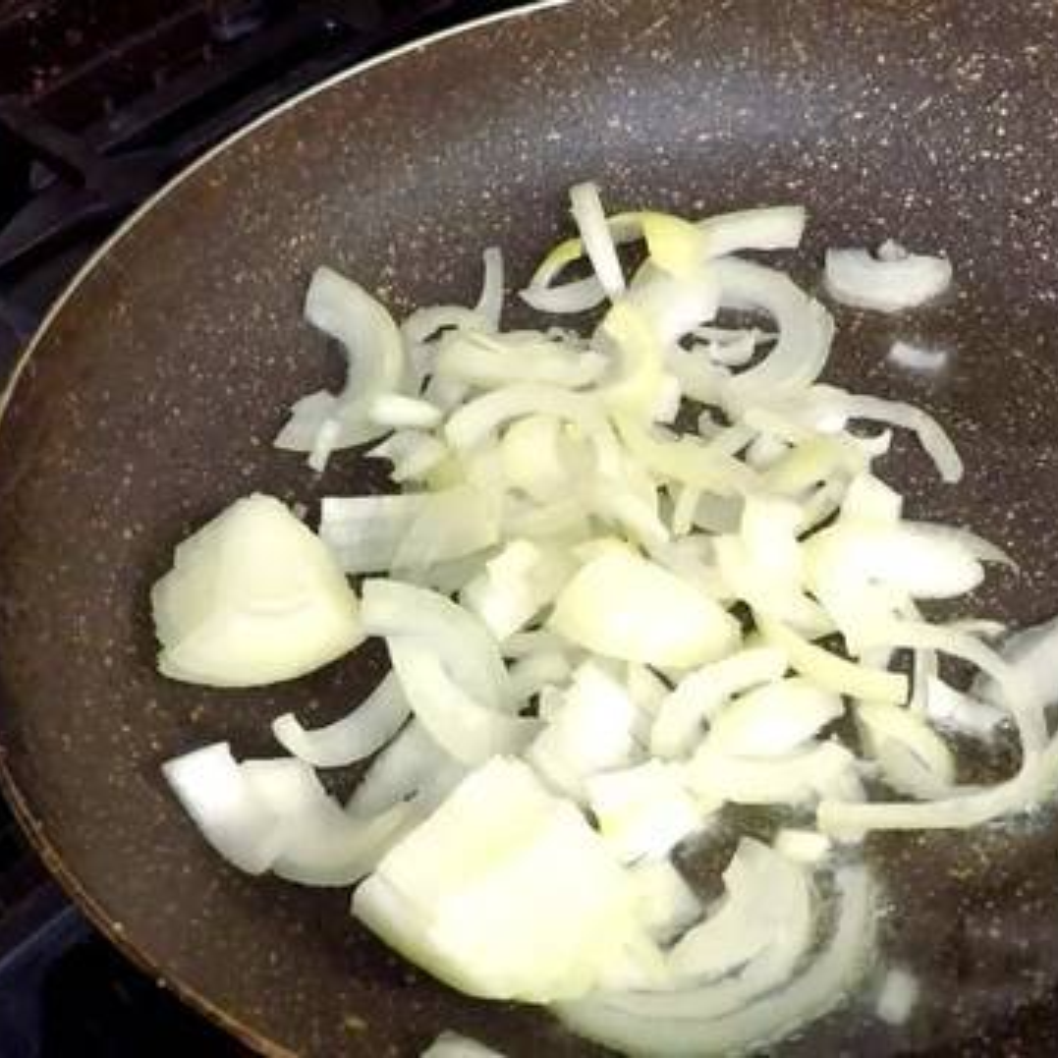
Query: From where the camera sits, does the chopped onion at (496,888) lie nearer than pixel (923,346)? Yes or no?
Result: yes
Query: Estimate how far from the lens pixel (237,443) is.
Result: It's roughly 55.2 cm from the lens.
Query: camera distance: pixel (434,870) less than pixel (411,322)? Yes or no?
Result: yes
